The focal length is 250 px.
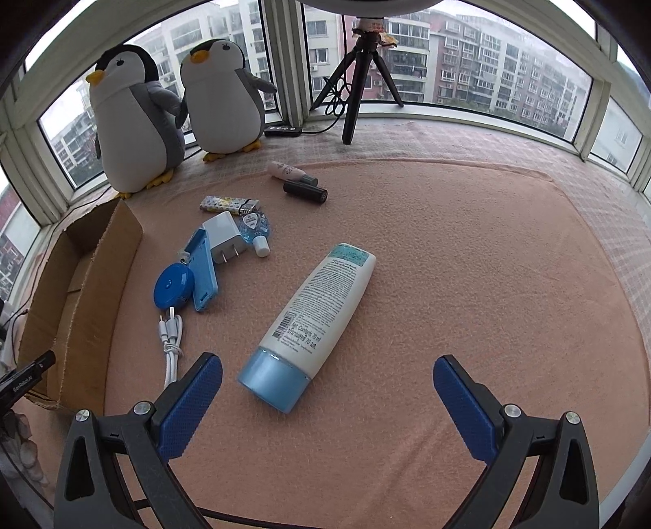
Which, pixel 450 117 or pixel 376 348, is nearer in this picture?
pixel 376 348

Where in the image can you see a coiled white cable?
(171,341)

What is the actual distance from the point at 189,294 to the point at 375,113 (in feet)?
1.457

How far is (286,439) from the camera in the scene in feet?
0.489

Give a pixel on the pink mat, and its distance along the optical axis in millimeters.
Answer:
(468, 264), 215 millimeters

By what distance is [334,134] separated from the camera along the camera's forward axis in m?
0.368

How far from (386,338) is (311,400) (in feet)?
0.238

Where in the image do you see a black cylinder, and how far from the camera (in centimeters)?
(304,191), 26.0 centimeters

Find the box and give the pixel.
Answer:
(80, 284)

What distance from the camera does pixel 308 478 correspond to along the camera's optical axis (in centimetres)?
13.3

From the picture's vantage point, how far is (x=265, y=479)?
13.3cm

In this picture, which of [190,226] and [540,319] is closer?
[540,319]

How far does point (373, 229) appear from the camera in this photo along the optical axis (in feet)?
0.800

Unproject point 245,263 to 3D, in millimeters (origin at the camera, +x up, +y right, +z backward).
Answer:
(18, -78, -232)

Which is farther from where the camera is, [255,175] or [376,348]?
[255,175]

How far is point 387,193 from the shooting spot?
274 mm

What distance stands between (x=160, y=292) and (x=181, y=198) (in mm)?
174

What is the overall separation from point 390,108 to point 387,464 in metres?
0.554

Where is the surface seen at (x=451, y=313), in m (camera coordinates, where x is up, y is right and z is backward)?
(-0.026, 0.103, -0.191)

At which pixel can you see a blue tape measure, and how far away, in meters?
[173, 284], 0.202 meters

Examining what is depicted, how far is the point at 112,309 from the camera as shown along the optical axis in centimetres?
20.5

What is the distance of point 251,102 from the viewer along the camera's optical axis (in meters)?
0.270

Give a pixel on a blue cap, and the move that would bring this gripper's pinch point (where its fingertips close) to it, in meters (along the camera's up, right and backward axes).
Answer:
[275,380], offset (-0.025, -0.034, -0.018)
